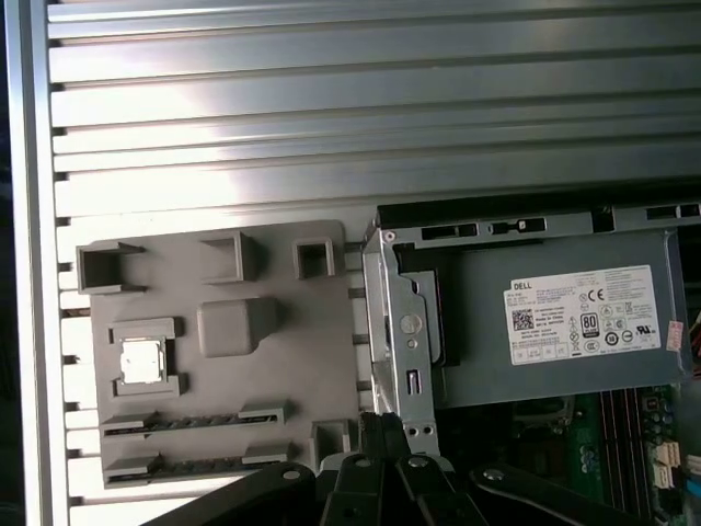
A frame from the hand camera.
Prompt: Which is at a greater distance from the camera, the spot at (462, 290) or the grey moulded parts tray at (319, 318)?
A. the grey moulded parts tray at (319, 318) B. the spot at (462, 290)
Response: A

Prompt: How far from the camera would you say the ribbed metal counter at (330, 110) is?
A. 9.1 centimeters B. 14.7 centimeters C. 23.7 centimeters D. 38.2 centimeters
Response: D

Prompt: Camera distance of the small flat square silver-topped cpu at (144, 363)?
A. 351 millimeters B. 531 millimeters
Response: A

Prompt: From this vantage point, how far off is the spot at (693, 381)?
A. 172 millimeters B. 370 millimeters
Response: B

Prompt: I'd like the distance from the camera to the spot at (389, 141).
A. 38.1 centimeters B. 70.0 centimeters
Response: A

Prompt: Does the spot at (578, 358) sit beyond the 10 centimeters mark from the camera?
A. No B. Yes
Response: B

